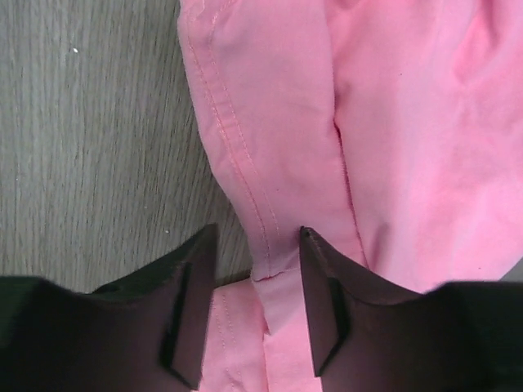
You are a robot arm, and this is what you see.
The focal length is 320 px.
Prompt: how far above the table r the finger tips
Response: 32 mm

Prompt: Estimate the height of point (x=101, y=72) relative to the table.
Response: 0 mm

